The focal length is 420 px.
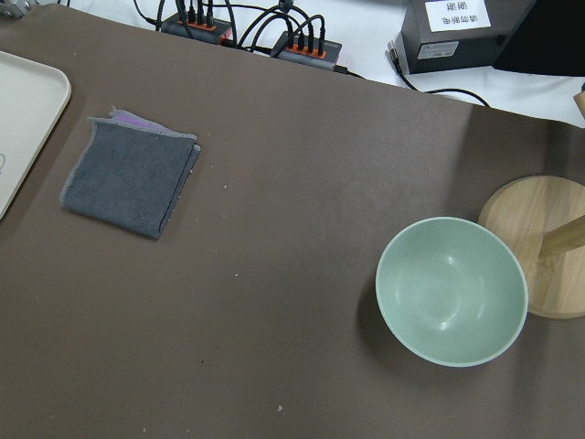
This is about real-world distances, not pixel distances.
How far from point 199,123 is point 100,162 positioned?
122 millimetres

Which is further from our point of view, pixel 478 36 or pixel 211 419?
pixel 478 36

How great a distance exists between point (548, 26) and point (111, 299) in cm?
52.3

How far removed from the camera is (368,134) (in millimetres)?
489

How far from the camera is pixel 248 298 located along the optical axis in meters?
0.441

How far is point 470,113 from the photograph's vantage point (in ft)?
1.611

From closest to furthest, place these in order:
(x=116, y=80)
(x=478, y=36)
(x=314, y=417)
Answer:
(x=314, y=417)
(x=116, y=80)
(x=478, y=36)

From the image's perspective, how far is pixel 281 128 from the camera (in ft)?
1.631

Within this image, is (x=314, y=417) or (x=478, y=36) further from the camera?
(x=478, y=36)

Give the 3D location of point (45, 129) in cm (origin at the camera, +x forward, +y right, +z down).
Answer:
(50.3, -29.6, -10.6)

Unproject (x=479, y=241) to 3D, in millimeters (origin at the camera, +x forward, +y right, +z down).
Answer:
(401, 176, 23)

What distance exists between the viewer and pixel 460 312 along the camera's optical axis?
0.415 m

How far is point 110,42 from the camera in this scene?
21.42 inches

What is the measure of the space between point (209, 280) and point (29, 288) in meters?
0.196

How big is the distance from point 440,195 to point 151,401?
1.207 feet

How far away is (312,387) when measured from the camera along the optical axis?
41.3 centimetres

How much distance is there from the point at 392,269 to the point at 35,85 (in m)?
0.486

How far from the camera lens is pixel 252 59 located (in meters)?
0.526

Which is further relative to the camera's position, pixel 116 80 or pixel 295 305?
pixel 116 80

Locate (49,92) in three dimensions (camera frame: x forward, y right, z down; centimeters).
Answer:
(52.3, -30.2, -15.5)

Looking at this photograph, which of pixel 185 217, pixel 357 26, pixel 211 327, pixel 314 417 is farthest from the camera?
pixel 357 26

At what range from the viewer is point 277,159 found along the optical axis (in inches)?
19.12

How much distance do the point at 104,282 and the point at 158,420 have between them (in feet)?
0.500
